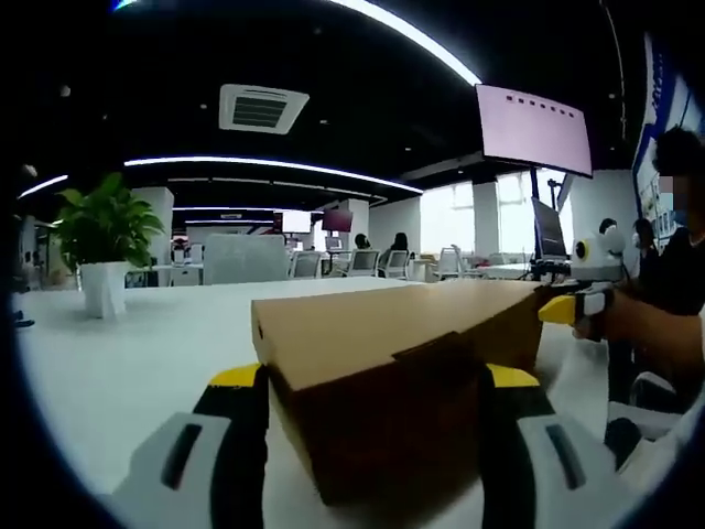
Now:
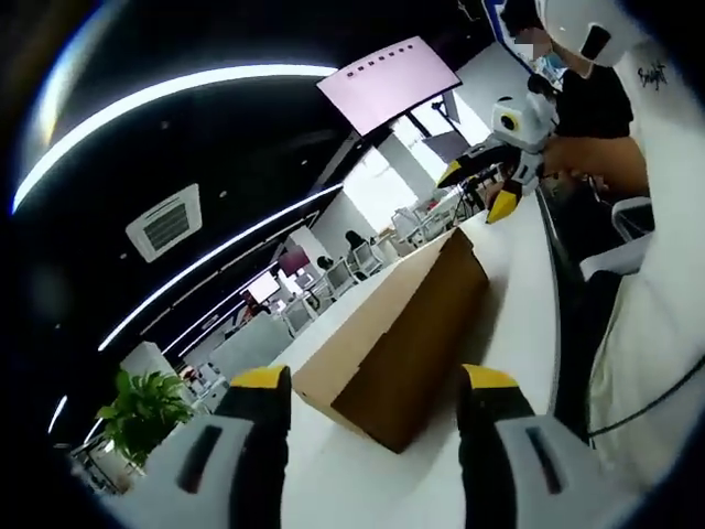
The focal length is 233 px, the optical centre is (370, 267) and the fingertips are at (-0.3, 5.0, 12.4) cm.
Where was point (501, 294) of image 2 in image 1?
[545, 385]
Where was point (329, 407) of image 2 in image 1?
[291, 389]
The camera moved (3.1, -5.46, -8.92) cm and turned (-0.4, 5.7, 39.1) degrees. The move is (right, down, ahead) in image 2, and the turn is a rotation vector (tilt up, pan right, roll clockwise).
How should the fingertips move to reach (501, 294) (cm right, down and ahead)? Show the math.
Match in image 1: (545, 385)
Lens distortion: too large to triangulate
Estimated depth ≈ 28.5 cm
Right of the camera ≈ 18.3 cm
Down from the camera ≈ 3.8 cm
Offset = (right, down, depth) - fingertips = (18.3, 3.8, 28.5) - (-0.3, 5.0, 12.4) = (18.6, -1.2, 16.1) cm
Would the fingertips close on that exact spot? no
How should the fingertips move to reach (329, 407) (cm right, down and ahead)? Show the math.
Match in image 1: (291, 389)
Lens distortion: too large to triangulate
Estimated depth ≈ 15.6 cm
Right of the camera ≈ -3.1 cm
Down from the camera ≈ 10.9 cm
Offset = (right, down, depth) - fingertips = (-3.1, 10.9, 15.6) - (-0.3, 5.0, 12.4) = (-2.8, 5.9, 3.2) cm
Would the fingertips close on that exact spot? no
